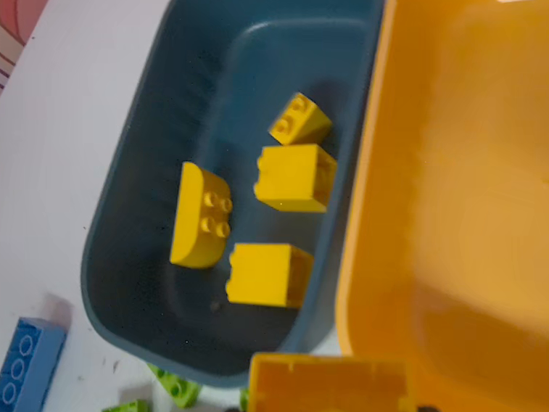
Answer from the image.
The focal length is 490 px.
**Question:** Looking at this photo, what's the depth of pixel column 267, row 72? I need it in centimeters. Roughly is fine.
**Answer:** 36

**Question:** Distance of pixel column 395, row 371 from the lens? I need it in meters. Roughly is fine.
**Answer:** 0.09

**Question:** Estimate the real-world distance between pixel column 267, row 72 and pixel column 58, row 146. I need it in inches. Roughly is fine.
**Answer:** 9

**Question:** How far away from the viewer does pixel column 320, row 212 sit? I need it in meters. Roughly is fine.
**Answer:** 0.31

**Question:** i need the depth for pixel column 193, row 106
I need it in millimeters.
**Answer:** 366

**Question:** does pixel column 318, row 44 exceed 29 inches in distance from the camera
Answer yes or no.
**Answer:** no

